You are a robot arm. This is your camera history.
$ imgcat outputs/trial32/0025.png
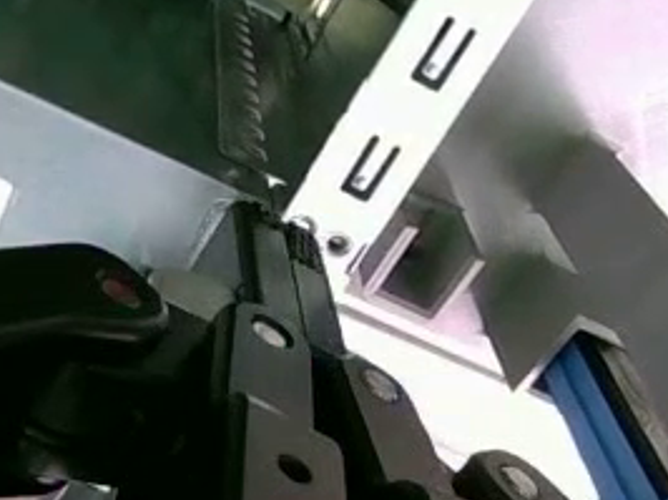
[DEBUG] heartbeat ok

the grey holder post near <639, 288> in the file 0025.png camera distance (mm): 296
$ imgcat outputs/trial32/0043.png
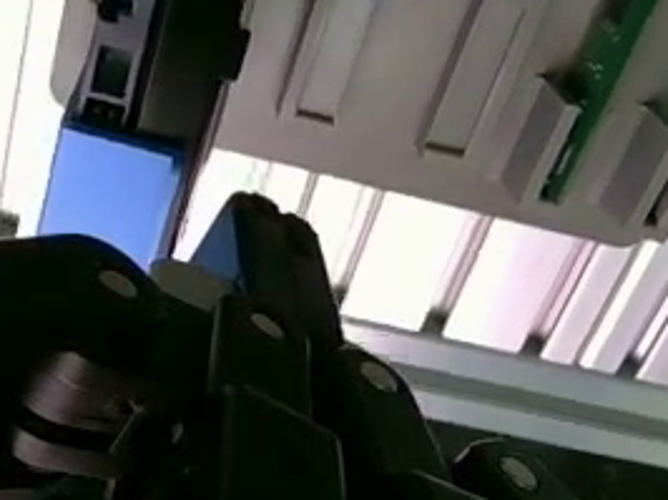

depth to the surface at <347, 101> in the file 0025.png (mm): 168
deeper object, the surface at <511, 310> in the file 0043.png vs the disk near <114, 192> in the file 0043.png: surface at <511, 310> in the file 0043.png
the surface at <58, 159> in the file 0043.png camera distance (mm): 160
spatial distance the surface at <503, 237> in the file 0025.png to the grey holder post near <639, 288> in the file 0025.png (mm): 85
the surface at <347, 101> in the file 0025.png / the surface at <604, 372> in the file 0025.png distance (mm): 202
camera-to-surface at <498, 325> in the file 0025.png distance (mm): 385
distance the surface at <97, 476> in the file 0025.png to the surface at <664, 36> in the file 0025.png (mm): 286
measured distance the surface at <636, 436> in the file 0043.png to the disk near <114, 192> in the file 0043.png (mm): 299
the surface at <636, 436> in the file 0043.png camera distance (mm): 407
